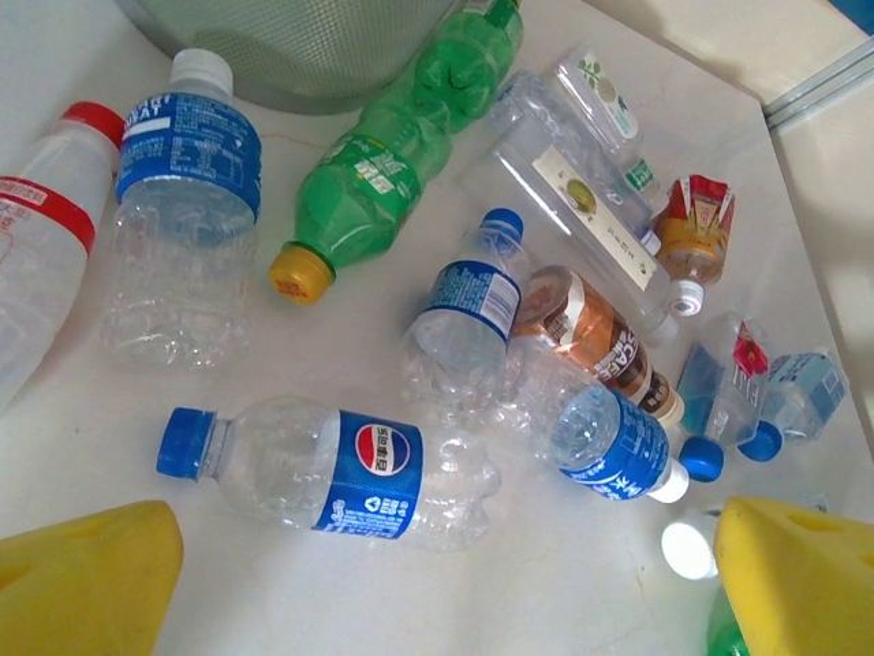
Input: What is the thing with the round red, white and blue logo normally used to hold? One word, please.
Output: Drinks
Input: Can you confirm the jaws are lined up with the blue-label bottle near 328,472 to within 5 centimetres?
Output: no
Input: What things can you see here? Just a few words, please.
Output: Plastic bottles, mesh container, yellow gripper fingers
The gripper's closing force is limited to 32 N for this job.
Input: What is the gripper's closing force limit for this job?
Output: The closing force limit is 32 N.
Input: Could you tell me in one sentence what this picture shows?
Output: Many plastic bottles with various labels and caps lie scattered on a pale surface, with yellow gripper fingers at the bottom edge.
